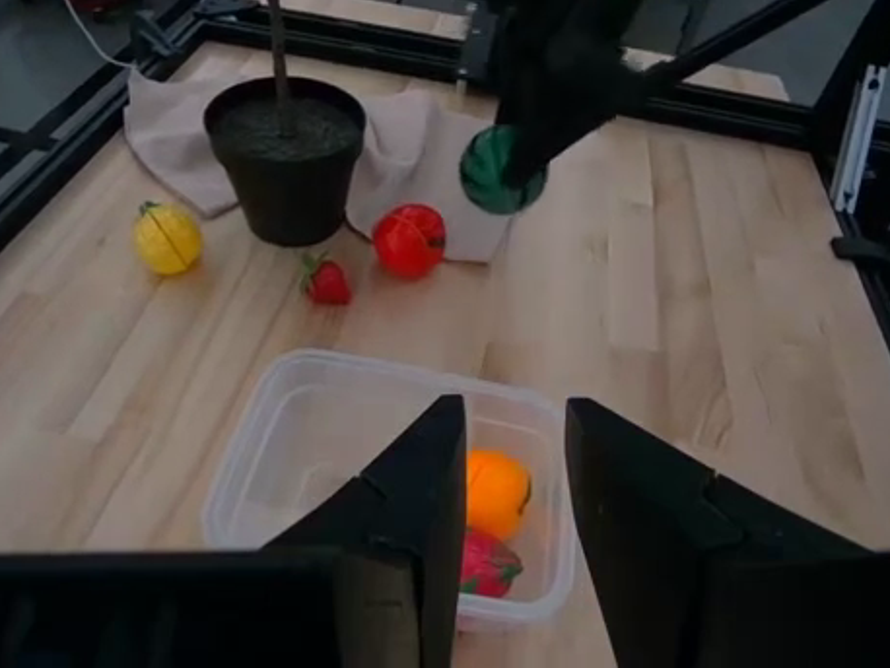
- After a 90-degree counterclockwise rotation of the image, is the strawberry seen at (x=329, y=278) positioned below or above the green striped toy watermelon?
- below
- If the camera image is displayed rotated a half-turn, which side, right or left, would the green striped toy watermelon be on relative to the strawberry seen at (x=329, y=278)?
- left
- To get the dark pot seen at (x=286, y=154) out of the picture by the shortest sideways route, do I slide it left or right?
- left
- Scrolling through this picture from its lower end, which of the strawberry seen at (x=329, y=278) or the green striped toy watermelon do you come across first?
- the strawberry
